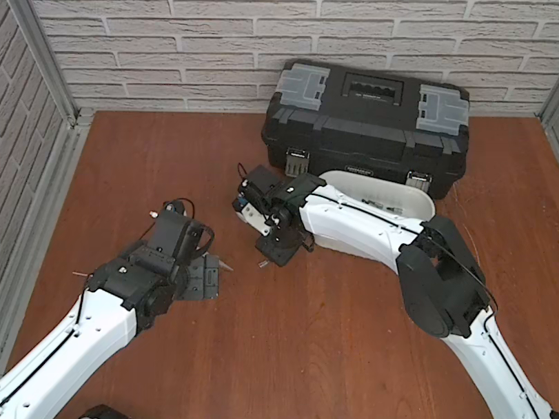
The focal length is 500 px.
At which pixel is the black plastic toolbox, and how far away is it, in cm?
(321, 118), 97.8 cm
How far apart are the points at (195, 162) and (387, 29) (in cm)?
51.8
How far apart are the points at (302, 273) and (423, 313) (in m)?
0.386
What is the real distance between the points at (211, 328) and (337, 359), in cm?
22.9
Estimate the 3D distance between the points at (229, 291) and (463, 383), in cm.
44.1
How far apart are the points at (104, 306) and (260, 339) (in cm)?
40.6
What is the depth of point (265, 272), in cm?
96.3
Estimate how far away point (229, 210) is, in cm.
92.6
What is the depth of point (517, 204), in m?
1.071
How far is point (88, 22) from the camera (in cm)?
106.7
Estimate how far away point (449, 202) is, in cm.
106.7
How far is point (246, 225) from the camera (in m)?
0.911
